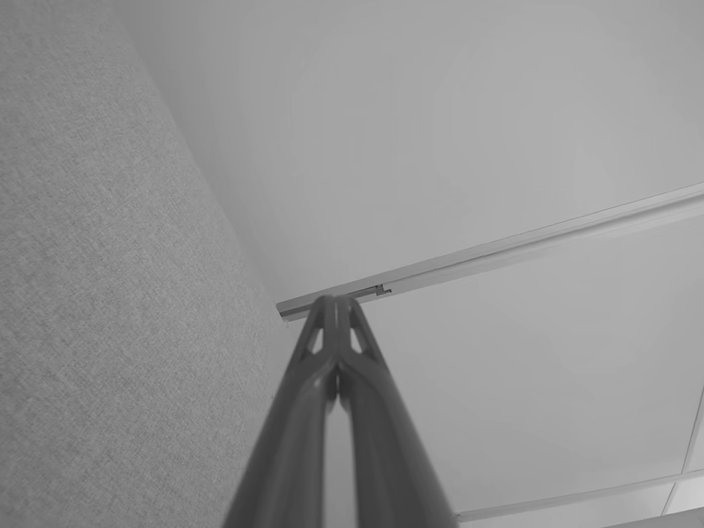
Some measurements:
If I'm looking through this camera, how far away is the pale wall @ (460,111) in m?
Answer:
Somewhere near 0.647 meters.
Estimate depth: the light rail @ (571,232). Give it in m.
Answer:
Around 0.755 meters.
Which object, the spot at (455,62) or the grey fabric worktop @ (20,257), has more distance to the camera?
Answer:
The spot at (455,62) is more distant.
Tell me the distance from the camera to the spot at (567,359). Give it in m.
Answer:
0.927 meters from the camera.
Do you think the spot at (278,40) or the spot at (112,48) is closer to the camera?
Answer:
It's the spot at (112,48).
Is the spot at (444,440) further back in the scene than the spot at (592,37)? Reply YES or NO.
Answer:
YES
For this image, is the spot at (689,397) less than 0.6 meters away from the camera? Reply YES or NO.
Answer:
NO
